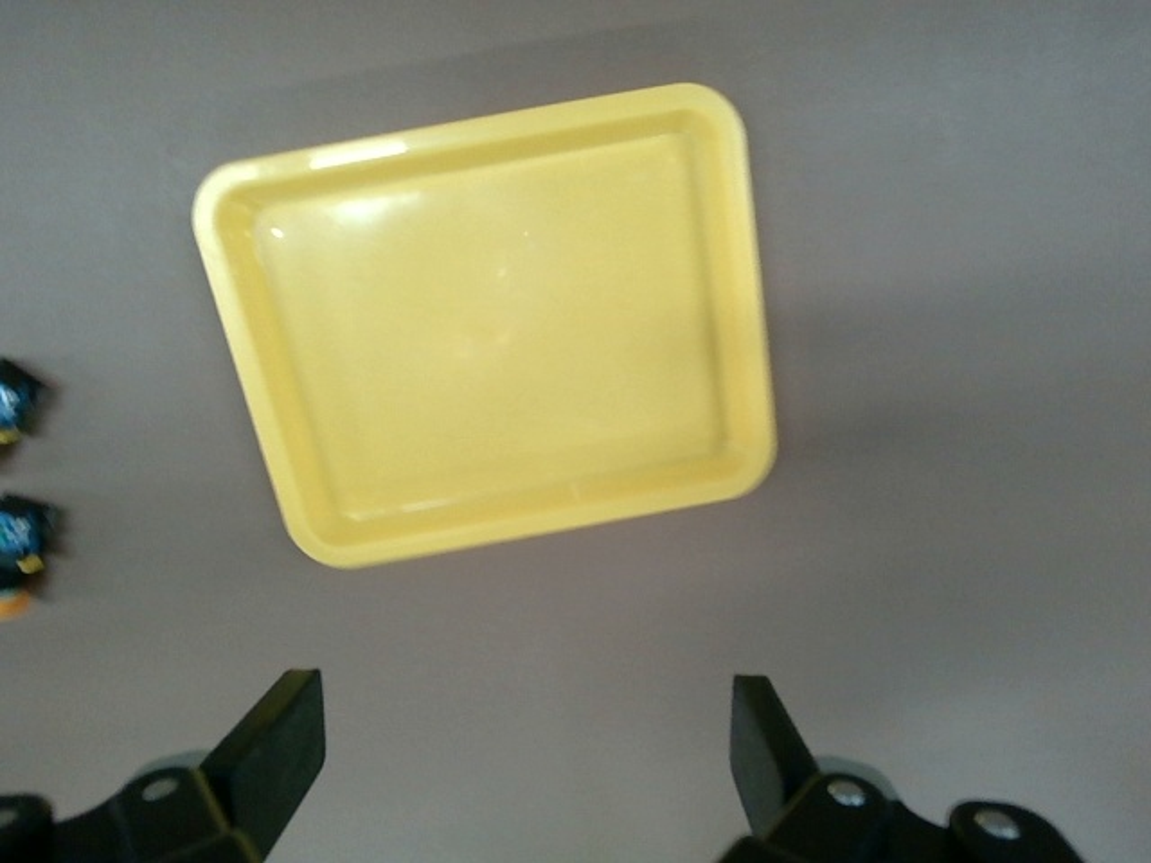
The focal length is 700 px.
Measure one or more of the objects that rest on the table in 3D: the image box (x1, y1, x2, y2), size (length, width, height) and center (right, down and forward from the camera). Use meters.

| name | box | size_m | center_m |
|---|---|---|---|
| yellow plastic tray | [194, 85, 775, 566] | [0.335, 0.267, 0.025] | [-0.047, -0.060, 0.457] |

